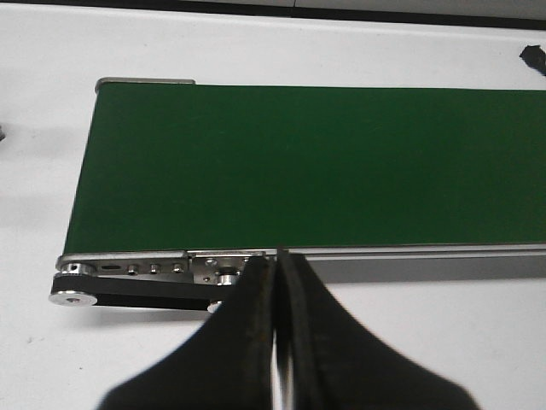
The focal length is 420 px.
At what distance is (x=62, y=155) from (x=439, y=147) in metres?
0.333

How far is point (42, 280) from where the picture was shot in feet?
1.068

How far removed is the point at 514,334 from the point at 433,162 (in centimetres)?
15.1

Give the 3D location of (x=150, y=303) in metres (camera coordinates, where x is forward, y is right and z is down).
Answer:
(0.288, -0.084, 0.081)

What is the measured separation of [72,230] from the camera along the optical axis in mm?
278

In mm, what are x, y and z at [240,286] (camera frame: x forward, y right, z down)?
(99, -8, 24)

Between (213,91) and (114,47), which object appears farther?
(114,47)

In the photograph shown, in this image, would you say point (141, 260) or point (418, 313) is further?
point (418, 313)

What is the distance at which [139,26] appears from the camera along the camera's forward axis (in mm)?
491

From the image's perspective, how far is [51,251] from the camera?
0.338 m

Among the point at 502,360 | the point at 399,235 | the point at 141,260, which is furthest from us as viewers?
the point at 502,360

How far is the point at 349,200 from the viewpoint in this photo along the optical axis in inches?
12.19

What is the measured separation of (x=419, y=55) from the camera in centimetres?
50.7

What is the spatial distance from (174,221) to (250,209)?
5.3 centimetres

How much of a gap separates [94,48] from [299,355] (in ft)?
1.565

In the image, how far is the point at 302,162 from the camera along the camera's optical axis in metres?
0.324

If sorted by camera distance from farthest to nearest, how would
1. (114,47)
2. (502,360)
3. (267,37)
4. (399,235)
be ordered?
(267,37) > (114,47) > (502,360) > (399,235)

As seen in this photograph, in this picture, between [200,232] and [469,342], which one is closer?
[200,232]

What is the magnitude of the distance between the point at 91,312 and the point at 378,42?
42.7 cm

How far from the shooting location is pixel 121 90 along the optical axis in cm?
34.5

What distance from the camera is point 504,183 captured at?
1.083ft

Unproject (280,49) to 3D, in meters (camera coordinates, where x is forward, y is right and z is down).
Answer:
(0.493, 0.008, -0.161)

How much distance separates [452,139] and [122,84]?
10.93 inches
